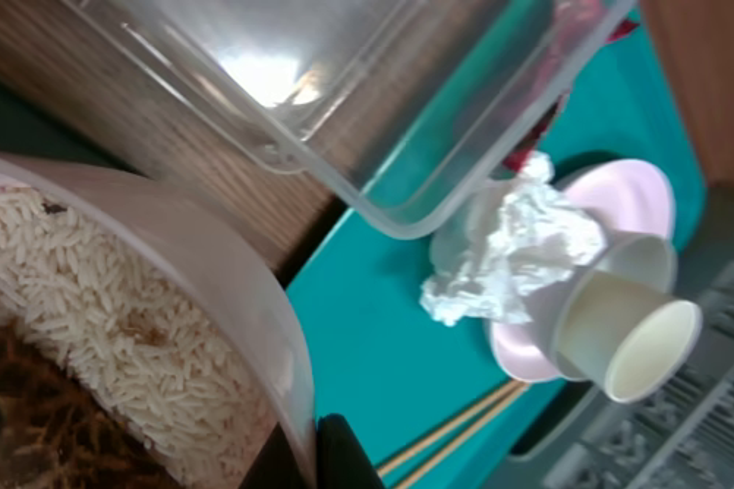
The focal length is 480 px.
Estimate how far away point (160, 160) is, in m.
0.22
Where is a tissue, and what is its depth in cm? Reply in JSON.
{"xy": [509, 248], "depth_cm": 25.3}
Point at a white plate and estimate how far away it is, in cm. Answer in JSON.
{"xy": [623, 191], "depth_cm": 34.5}
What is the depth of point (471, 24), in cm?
25.4
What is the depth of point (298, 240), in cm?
26.6
